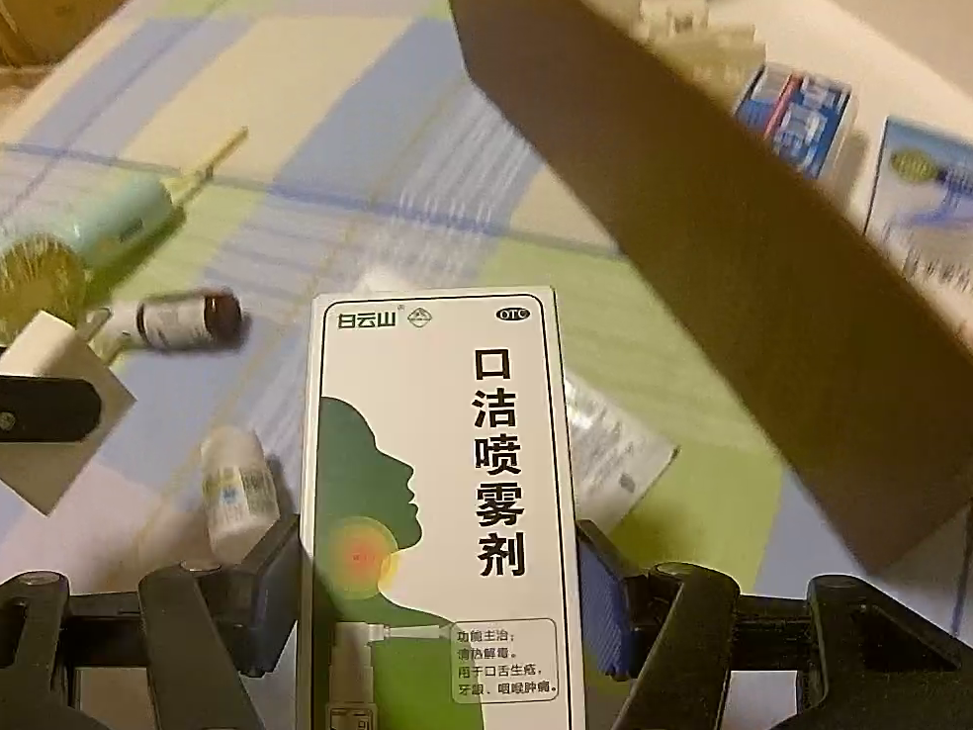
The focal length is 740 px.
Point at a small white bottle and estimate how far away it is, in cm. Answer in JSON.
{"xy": [242, 491], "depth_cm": 25.4}
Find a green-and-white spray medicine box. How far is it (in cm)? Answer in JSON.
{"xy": [440, 515], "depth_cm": 12.9}
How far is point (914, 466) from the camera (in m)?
0.160
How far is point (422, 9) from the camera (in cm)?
47.6
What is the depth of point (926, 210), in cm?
23.5
